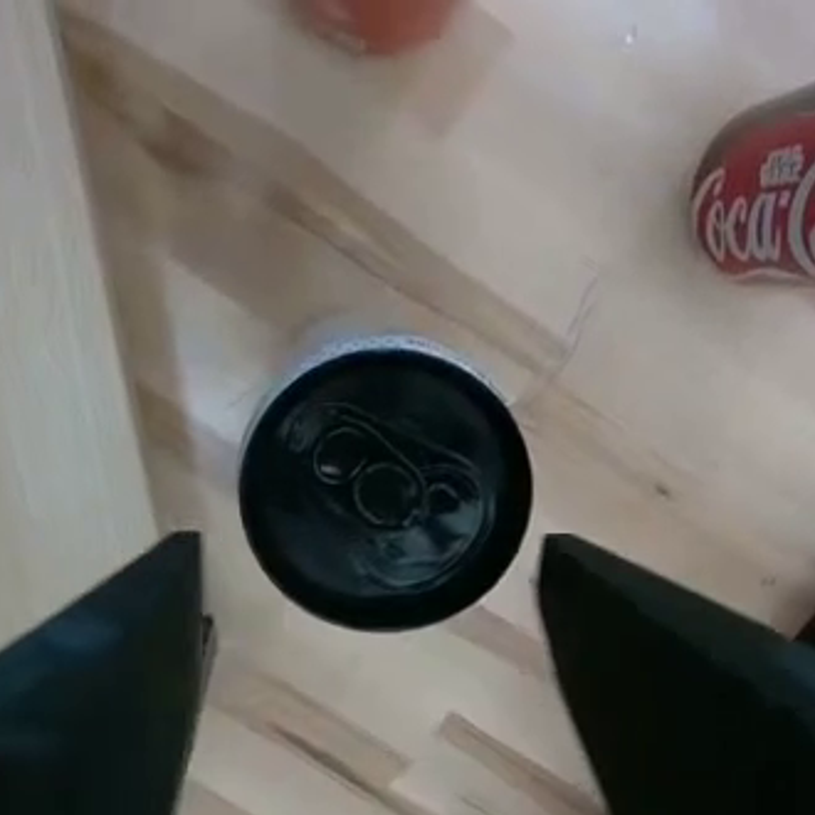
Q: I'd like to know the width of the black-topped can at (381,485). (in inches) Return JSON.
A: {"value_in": 2.1}
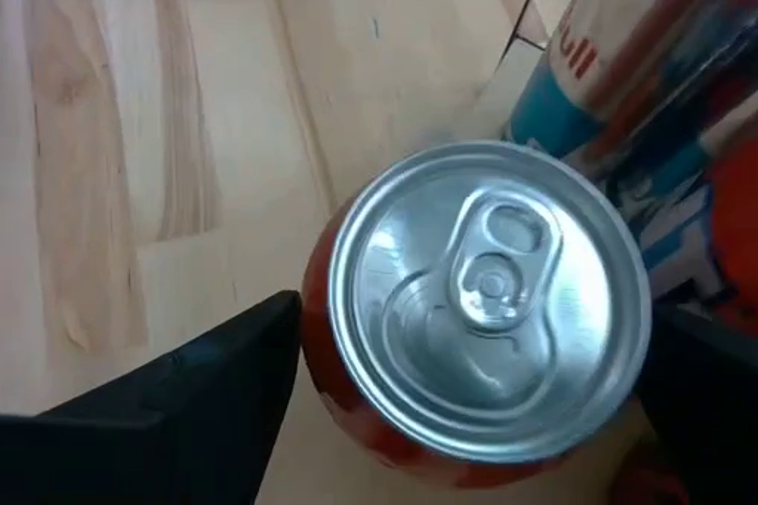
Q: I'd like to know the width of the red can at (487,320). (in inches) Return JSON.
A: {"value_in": 2.2}
